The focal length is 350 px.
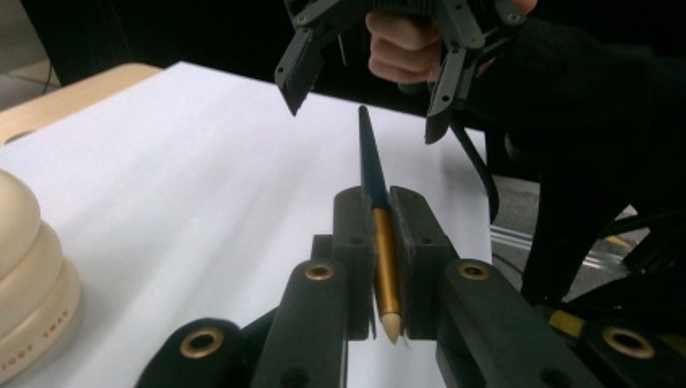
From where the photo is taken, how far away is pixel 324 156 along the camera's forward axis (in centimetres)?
41.3

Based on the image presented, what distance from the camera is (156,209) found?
0.312m

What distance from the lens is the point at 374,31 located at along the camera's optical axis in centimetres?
21.7

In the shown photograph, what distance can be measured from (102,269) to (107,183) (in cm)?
10.6

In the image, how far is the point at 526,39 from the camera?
268 millimetres

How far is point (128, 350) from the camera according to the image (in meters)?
0.216

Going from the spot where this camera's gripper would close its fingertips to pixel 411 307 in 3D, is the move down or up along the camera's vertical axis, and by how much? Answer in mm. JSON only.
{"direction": "down", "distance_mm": 17}

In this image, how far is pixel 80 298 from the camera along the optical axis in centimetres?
23.9

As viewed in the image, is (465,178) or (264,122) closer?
(465,178)

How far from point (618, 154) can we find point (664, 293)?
0.129 metres

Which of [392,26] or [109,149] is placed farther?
[109,149]

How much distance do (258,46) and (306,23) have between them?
1139mm

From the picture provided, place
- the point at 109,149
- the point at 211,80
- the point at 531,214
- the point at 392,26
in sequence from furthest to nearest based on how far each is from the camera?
the point at 531,214 → the point at 211,80 → the point at 109,149 → the point at 392,26

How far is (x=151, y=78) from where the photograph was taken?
51.3 centimetres

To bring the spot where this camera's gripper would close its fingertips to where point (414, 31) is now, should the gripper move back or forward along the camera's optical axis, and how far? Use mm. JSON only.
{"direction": "forward", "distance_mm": 93}

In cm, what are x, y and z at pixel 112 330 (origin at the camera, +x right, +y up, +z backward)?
(-14.9, -8.8, -22.4)

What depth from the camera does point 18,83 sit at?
1595 mm

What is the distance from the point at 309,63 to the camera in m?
0.188

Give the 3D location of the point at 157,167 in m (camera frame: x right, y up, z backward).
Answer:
(-0.190, 0.027, -0.357)

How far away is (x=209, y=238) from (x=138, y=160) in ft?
0.463

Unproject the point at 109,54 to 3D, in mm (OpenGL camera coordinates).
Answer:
(-857, 512, -1271)

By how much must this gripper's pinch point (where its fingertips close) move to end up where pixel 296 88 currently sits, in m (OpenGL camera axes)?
(-0.033, 0.061, -0.063)

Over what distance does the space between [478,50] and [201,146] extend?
1.065ft

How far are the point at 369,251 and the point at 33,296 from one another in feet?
0.692

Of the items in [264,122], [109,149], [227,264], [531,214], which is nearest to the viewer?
[227,264]

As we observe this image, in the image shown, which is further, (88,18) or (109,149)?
(88,18)

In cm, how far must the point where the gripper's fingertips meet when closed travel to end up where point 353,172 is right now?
28.3
